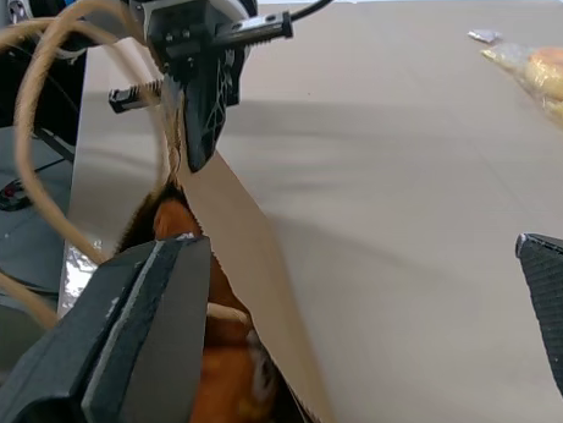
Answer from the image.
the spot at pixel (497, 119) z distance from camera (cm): 51.8
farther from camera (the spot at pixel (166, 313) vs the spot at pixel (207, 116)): spot at pixel (207, 116)
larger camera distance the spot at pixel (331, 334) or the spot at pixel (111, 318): spot at pixel (331, 334)
